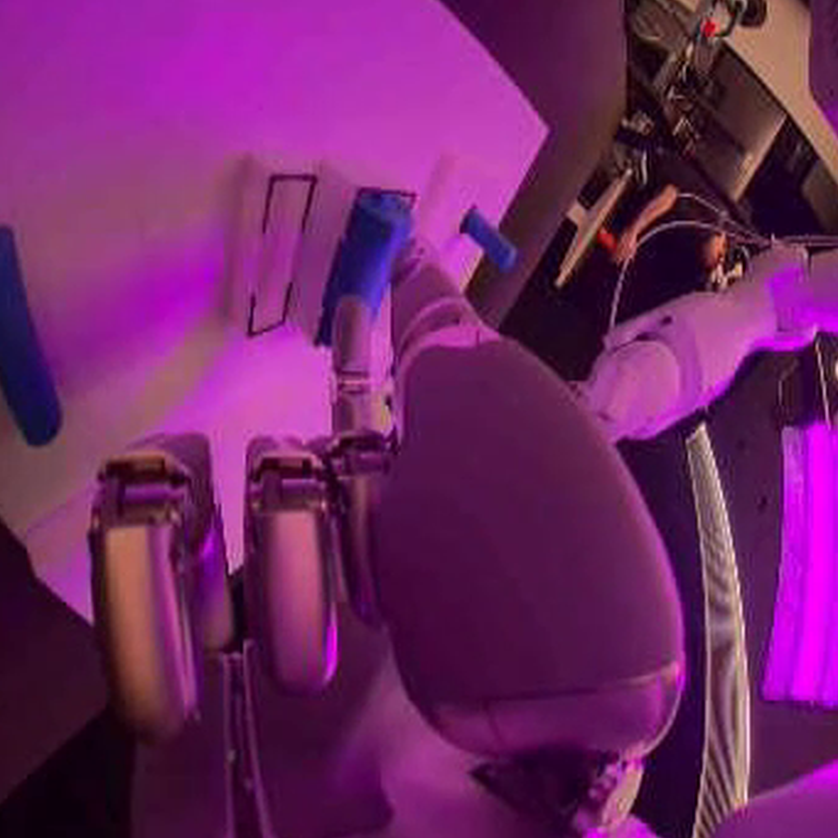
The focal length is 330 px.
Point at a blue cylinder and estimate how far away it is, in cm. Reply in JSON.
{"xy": [495, 246], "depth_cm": 21.9}
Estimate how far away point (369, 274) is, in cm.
13.1
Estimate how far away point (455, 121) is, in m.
0.157
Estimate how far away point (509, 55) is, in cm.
15.0
